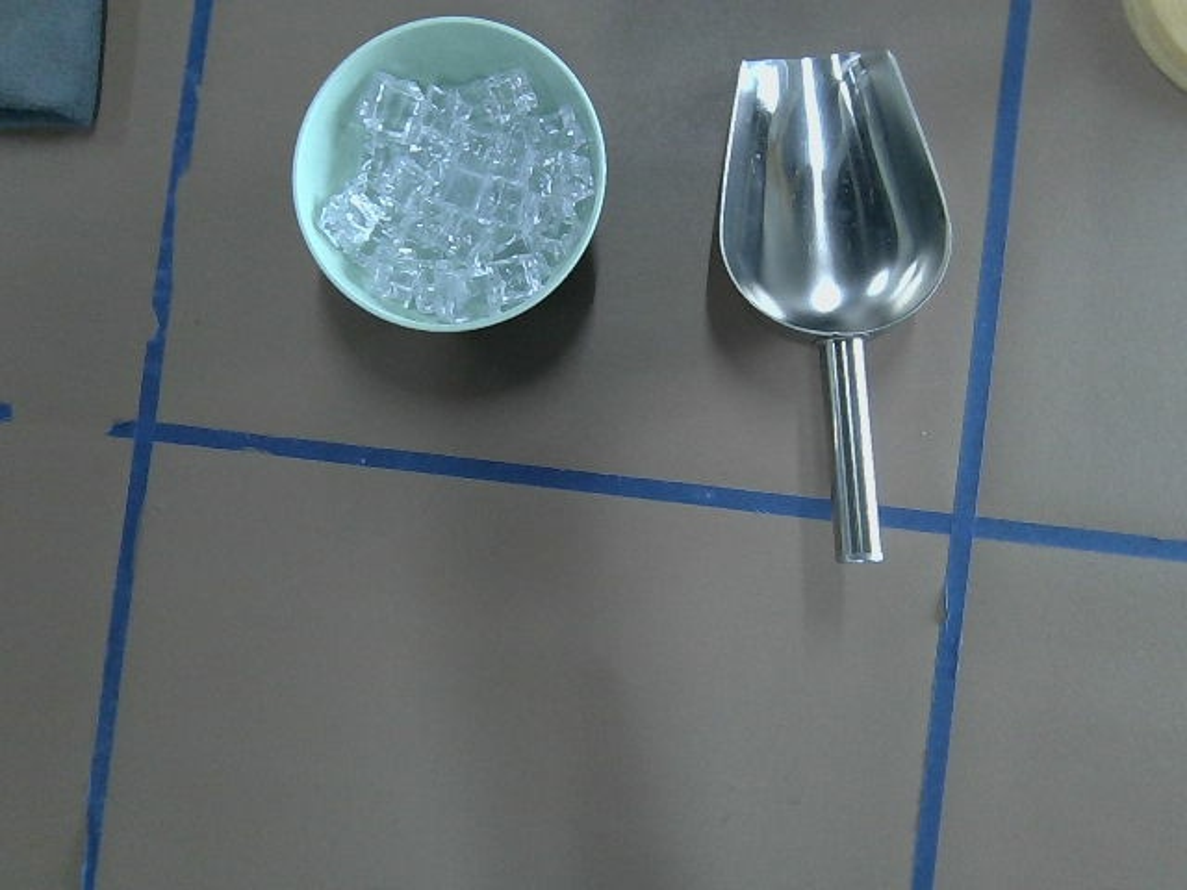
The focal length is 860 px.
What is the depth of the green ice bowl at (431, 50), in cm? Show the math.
True span ≈ 13.4 cm
Edges: (293, 174), (605, 174)
Span in the image = 605 - 293 = 312 px
Distance = focal length · true span / span in the image = 860 · 13.4 / 312 = 36.9 cm
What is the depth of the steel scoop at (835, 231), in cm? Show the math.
True span ≈ 22.2 cm
Edges: (835, 54), (835, 533)
Span in the image = 533 - 54 = 479 px
Distance = focal length · true span / span in the image = 860 · 22.2 / 479 = 39.9 cm
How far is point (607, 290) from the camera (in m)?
0.415
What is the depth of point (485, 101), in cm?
38.5
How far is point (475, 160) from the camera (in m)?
0.385
